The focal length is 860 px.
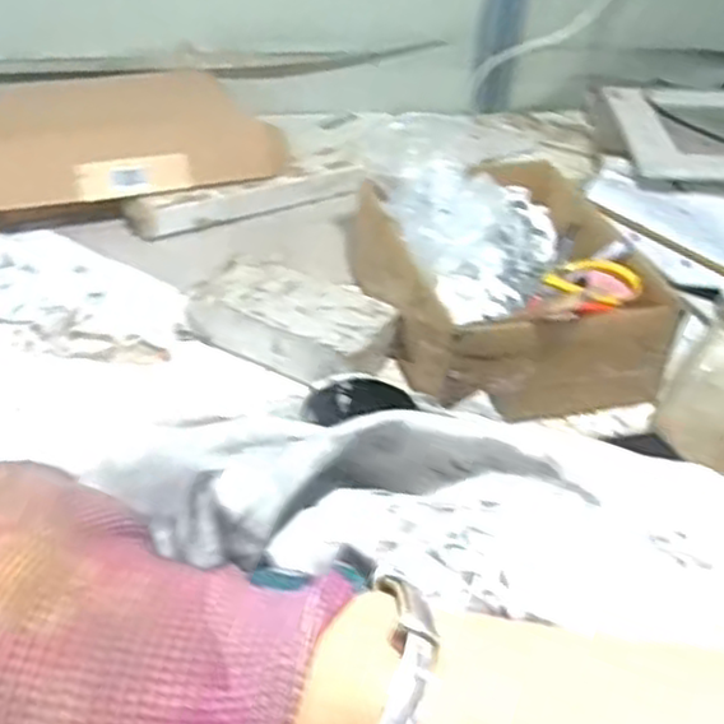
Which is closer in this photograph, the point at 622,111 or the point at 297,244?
the point at 297,244

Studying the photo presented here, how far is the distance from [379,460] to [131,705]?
9.8 cm

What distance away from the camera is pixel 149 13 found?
4.777 ft

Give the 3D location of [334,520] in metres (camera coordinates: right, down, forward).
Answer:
(-0.007, 0.038, 0.206)

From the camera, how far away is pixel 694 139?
134.1 cm

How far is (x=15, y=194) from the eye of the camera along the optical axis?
1.06 m

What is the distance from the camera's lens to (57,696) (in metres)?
0.15

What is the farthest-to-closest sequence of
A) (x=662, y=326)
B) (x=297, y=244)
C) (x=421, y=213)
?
(x=297, y=244), (x=421, y=213), (x=662, y=326)

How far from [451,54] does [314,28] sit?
244mm

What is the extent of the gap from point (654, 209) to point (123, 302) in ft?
2.38

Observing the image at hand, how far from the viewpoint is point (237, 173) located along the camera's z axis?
3.663 feet

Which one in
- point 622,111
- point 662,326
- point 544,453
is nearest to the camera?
point 544,453

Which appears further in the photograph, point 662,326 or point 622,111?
point 622,111

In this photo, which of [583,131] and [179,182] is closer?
[179,182]

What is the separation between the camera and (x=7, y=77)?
1.25 metres

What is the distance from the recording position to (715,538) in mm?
226

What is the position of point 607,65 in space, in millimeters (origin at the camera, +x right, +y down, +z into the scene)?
(436, -529, 1543)

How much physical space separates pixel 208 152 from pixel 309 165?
0.15 m

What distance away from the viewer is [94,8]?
1.43 m

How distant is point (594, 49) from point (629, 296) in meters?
0.82

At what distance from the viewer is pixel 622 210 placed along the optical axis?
116.8 cm

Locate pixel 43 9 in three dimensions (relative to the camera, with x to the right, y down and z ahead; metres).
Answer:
(-0.533, -0.591, 1.405)

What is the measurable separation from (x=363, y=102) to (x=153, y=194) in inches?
18.62
